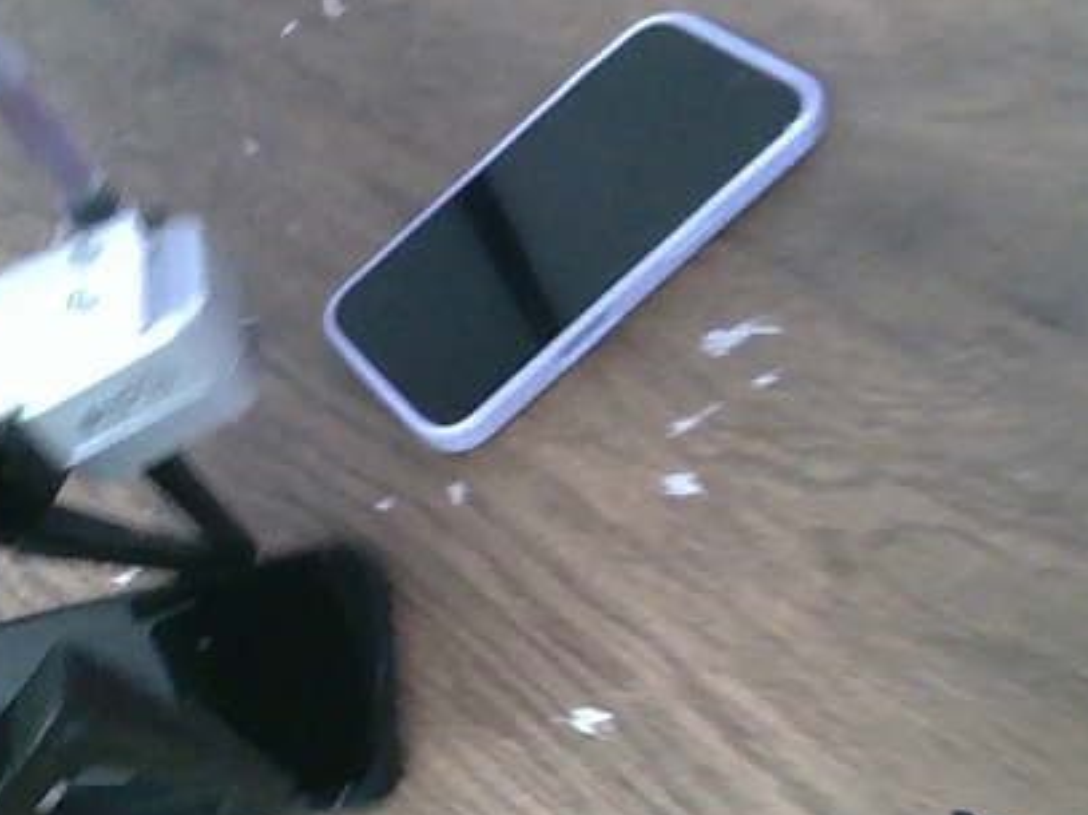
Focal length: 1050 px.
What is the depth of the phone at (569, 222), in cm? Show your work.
Real size ≈ 15.5 cm
Endpoints: (377, 397), (761, 49)
Size in the image = sqrt((761 - 377)^2 + (397 - 49)^2) = 518 px
Depth = focal length * real size / size in the image = 1050 * 15.5 / 518 = 31.4 cm
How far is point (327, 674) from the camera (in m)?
0.288
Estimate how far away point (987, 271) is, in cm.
26.7
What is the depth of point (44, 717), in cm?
19.1
